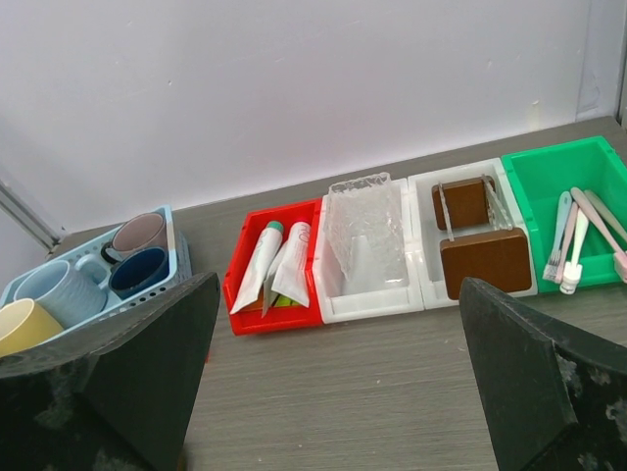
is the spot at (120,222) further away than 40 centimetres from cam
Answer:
yes
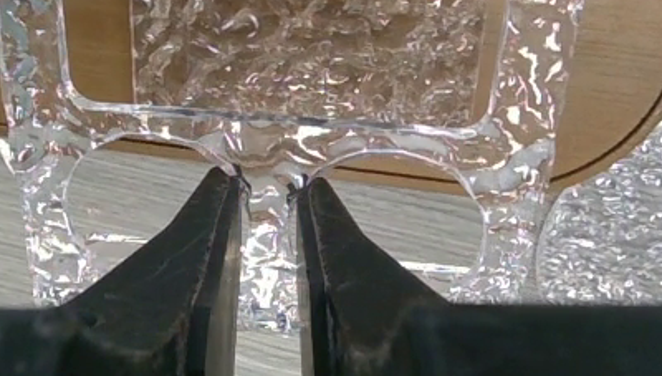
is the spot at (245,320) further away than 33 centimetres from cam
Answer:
no
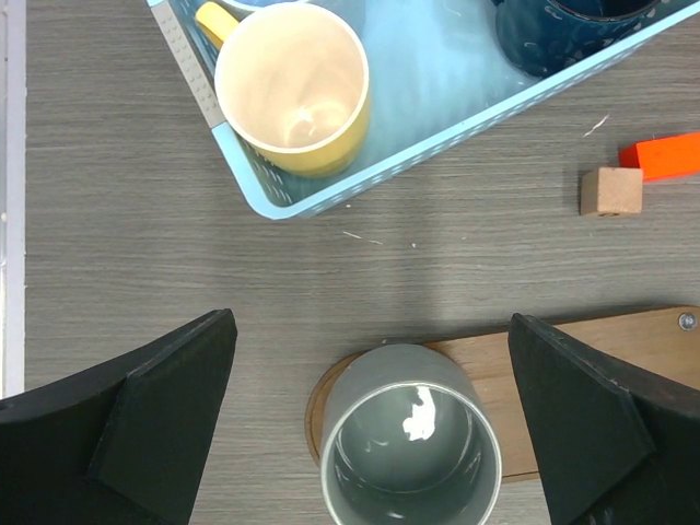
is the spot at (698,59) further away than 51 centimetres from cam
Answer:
no
